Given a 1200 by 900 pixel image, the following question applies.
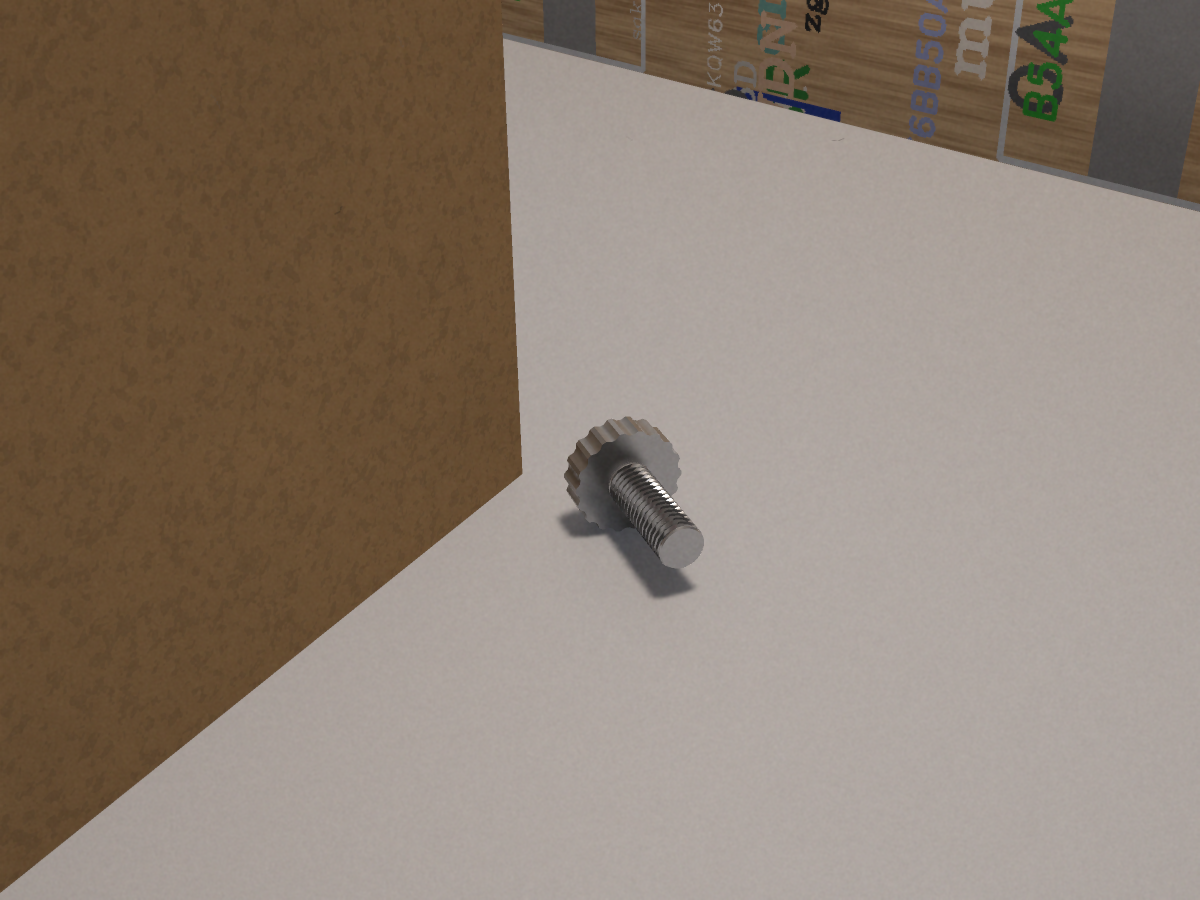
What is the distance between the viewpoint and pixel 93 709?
23.7cm

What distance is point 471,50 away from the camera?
279 millimetres

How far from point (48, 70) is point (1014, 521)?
212 millimetres

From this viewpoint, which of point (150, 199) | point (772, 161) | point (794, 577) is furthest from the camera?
point (772, 161)

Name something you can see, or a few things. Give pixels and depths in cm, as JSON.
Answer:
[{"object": "bolt", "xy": [633, 487], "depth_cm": 30.1}]

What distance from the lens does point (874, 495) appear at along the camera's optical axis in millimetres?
327

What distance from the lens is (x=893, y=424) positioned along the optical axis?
0.354 m

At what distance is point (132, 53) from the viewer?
0.690ft

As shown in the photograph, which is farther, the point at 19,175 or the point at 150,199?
the point at 150,199

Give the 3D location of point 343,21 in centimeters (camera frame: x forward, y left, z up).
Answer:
(24.6, 4.3, 7.1)

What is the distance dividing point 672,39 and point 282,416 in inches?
18.03

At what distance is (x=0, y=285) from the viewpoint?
0.659 feet

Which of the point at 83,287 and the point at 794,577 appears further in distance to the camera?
the point at 794,577

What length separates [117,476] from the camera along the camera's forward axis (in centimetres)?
22.9

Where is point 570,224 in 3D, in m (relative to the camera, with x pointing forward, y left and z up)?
(0.468, 0.009, 0.071)

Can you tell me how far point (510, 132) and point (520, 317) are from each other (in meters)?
0.161

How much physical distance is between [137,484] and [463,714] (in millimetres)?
72

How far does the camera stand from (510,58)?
634mm
